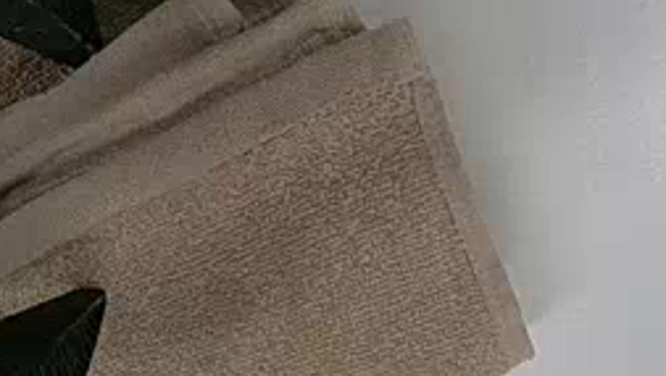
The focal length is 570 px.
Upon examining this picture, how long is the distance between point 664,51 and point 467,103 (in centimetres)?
7.4

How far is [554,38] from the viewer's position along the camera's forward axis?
0.202 meters

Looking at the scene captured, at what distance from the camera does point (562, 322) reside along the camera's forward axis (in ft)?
0.853

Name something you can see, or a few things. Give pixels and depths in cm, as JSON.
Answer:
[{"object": "towel", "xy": [304, 266], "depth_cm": 21.4}]

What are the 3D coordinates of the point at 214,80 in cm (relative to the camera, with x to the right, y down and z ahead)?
(-3.7, -3.4, 17.7)

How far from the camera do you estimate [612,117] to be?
218 mm

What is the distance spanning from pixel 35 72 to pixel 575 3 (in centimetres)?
18.2

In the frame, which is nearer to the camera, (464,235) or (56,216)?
(56,216)

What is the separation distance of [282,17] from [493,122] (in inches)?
3.49

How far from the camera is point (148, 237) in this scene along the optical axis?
0.194 m

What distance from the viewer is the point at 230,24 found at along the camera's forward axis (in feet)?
0.579

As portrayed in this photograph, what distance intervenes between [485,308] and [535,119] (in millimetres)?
75

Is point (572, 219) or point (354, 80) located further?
point (572, 219)

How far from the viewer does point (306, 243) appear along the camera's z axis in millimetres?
212

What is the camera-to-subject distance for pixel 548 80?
20.9cm

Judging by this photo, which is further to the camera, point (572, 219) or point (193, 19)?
point (572, 219)

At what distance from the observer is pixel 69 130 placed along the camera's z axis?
17.3 centimetres

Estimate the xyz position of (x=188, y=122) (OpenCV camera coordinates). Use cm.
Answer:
(-4.6, -2.1, 17.9)
